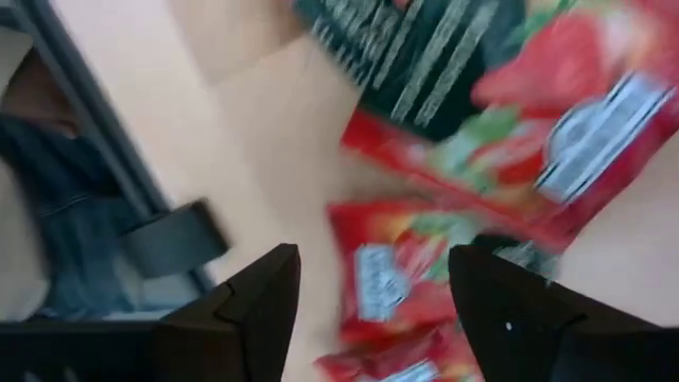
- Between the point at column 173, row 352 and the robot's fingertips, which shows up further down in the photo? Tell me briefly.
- The point at column 173, row 352 is further down in the photo.
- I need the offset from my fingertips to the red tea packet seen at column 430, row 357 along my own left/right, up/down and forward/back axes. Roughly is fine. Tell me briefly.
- 24 mm right, 52 mm down and 7 mm forward in the gripper frame.
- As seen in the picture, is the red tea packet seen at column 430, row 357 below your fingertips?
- Yes.
